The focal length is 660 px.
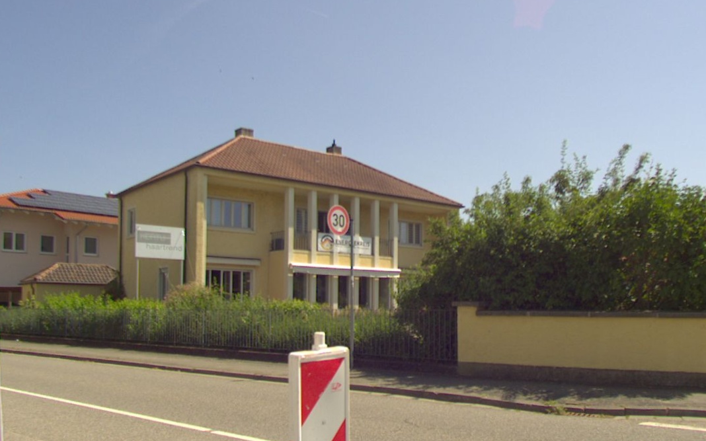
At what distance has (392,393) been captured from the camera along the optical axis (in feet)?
34.0

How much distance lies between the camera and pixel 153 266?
29.6m

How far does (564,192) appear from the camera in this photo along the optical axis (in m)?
12.2

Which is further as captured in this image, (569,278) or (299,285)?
(299,285)

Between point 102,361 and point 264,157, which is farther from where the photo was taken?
point 264,157

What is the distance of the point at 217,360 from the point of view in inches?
656

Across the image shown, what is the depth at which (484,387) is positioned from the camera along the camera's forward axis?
10351mm

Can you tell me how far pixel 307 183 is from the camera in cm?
2967

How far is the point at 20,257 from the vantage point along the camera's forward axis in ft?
126

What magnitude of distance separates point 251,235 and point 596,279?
2095 centimetres

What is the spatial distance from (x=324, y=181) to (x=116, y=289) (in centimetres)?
1166

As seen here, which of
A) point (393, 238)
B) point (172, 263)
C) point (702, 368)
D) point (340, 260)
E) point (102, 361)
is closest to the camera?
point (702, 368)

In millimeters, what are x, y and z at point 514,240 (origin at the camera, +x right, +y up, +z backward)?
(2768, -348, -11251)

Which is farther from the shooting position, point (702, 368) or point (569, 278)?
point (569, 278)

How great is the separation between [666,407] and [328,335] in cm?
798

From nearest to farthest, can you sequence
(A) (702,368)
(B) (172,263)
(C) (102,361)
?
(A) (702,368) < (C) (102,361) < (B) (172,263)

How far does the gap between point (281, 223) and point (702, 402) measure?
78.3 feet

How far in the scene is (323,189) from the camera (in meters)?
30.4

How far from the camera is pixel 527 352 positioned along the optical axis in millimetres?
10986

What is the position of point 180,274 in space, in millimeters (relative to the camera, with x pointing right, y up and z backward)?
(-7060, -2138, -27150)

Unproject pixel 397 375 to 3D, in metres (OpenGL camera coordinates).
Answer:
(0.84, -2.86, -12.28)

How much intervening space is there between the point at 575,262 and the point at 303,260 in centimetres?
1946

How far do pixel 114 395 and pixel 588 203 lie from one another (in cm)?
860
